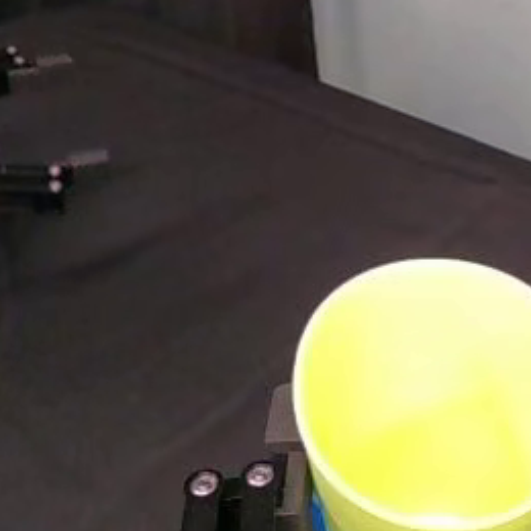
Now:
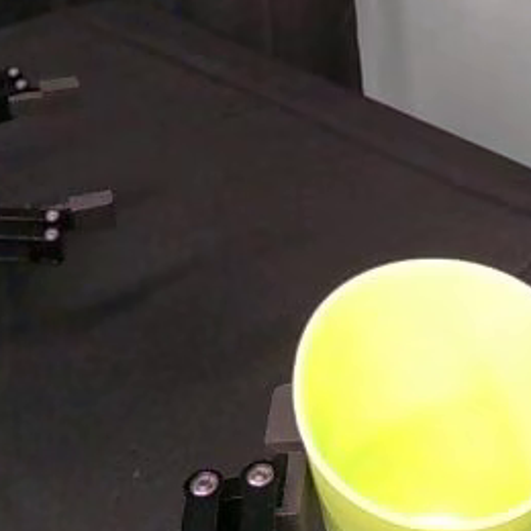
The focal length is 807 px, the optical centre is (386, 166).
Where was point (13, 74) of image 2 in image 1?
[11, 52]
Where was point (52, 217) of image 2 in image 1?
[54, 172]
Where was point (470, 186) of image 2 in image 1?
[424, 158]
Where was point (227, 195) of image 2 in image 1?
[202, 170]
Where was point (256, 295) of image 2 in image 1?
[233, 252]
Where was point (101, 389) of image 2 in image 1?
[96, 332]
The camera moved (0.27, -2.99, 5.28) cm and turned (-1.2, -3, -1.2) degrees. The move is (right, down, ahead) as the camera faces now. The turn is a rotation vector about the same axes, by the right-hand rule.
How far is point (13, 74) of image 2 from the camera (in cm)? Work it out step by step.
Same point in image 1: (11, 52)
Lens distortion: small
Without the rotation = (11, 52) rotated by (1.2, 3, 1.2) degrees = (63, 30)
Disparity in x = 63 - 13 = 50 px
Pixels from centre = 63 - 386 = -323 px
Depth = (focal length * move right - pixels from centre * move ahead) / disparity = (807 * 0.27 - (-323) * 5.28) / 50 = (217.89 - (-1705.44)) / 50 = 1923.33 / 50 = 38.5 cm
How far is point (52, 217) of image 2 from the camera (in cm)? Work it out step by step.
Same point in image 1: (54, 172)
Lens distortion: small
Without the rotation = (54, 172) rotated by (1.2, 3, 1.2) degrees = (102, 149)
Disparity in y = 149 - 217 = -68 px
Pixels from centre = 149 - 166 = -17 px
Depth = (focal length * move down - pixels from centre * move ahead) / disparity = (807 * (-2.99) - (-17) * 5.28) / (-68) = (-2412.93 - (-89.76)) / (-68) = -2323.17 / (-68) = 34.2 cm
